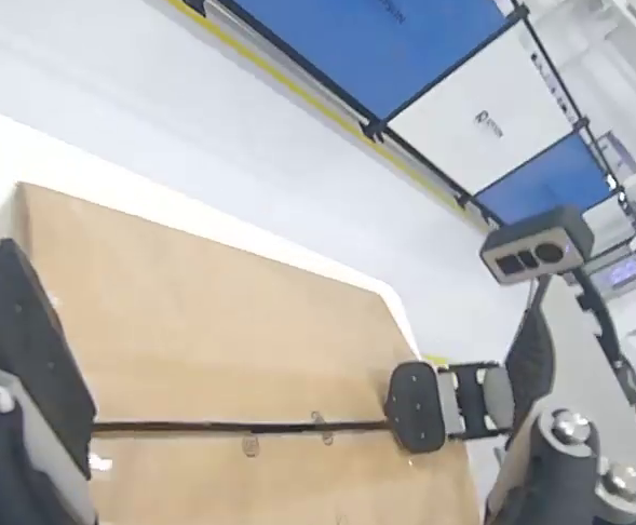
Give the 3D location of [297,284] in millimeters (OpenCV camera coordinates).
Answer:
(-14, 15, 350)

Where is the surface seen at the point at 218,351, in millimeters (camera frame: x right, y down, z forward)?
(-50, 45, 259)

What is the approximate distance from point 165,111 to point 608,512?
1.89m

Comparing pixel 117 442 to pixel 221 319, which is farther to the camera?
pixel 221 319

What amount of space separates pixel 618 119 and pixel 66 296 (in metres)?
6.41

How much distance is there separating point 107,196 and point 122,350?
31.6 cm

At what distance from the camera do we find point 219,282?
0.29m

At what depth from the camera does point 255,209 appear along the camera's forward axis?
1.95m

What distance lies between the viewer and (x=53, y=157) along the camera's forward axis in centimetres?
45.7

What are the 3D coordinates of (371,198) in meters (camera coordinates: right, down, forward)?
(0.303, -0.360, 2.923)

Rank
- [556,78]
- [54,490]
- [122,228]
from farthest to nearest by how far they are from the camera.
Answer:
[556,78] → [122,228] → [54,490]

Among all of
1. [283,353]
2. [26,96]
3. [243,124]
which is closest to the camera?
[283,353]

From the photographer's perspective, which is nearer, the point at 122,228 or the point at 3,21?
the point at 122,228

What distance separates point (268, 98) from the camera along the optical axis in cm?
247.6

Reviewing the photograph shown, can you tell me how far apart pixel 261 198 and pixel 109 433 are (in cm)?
186.2

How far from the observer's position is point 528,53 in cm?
304.3

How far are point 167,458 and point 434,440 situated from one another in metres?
0.20

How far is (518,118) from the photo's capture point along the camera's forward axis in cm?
348.9

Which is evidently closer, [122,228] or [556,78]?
[122,228]

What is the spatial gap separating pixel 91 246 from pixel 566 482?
0.701 ft

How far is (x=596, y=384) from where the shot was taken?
9.7 cm

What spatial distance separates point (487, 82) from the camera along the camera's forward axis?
124.92 inches

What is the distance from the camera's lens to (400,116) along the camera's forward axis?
10.722ft
